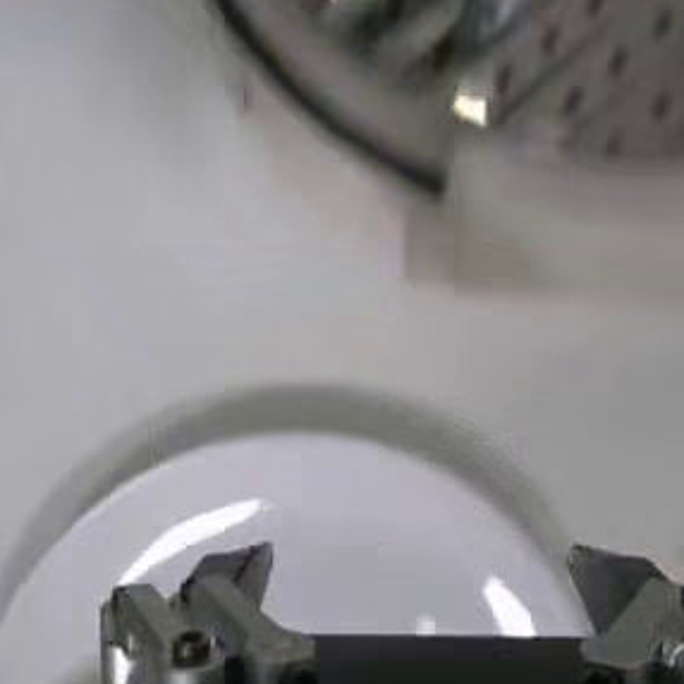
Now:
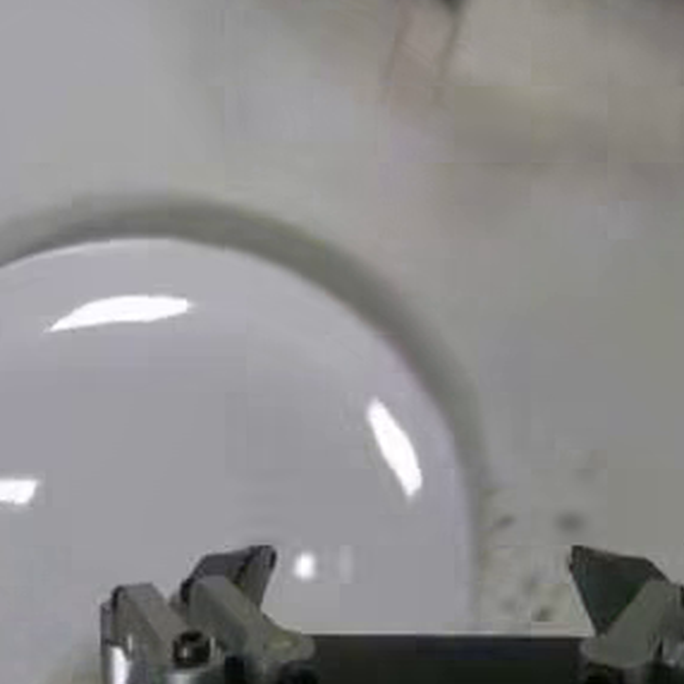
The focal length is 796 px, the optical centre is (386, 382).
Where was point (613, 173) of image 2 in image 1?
[644, 258]
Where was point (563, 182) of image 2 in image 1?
[597, 281]
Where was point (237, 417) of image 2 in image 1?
[341, 579]
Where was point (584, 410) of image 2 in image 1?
[671, 492]
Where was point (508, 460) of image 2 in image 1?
hidden
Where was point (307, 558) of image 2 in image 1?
out of view
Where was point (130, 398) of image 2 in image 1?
hidden
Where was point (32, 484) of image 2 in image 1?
hidden
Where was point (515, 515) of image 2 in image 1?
hidden
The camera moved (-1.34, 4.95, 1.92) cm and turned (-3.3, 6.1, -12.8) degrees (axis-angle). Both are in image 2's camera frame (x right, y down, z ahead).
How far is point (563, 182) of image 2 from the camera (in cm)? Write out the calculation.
Match in image 1: (597, 281)
Lens distortion: small
Corrected for the turn = (597, 281) rotated by (3.3, -6.1, 12.8) degrees = (532, 277)
Parallax in y = 277 - 182 = 95 px
Pixels from centre = 277 - 382 = -105 px
Depth = (focal length × move down - pixels from centre × move ahead) / parallax = (796 × 4.95 - (-105) × 1.92) / 95 = (3940.2 - (-201.6)) / 95 = 4141.8 / 95 = 43.6 cm
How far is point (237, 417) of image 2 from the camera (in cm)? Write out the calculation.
Match in image 1: (341, 579)
Lens distortion: small
Corrected for the turn = (341, 579) rotated by (3.3, -6.1, 12.8) degrees = (219, 510)
Parallax in y = 510 - 417 = 93 px
Pixels from centre = 510 - 382 = 128 px
Depth = (focal length × move down - pixels from centre × move ahead) / parallax = (796 × 4.95 - 128 × 1.92) / 93 = (3940.2 - 245.76) / 93 = 3694.44 / 93 = 39.7 cm
